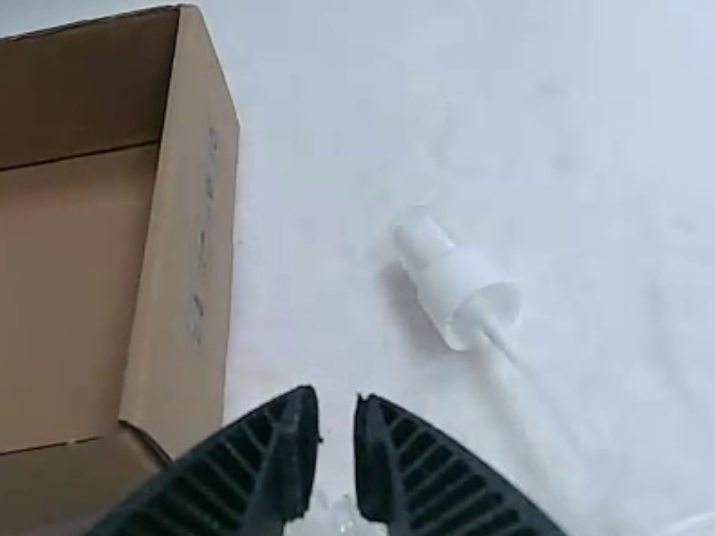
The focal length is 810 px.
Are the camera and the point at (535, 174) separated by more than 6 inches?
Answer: yes
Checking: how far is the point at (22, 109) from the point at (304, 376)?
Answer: About 6 inches, straight-line.
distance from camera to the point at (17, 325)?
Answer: That's 11 inches.
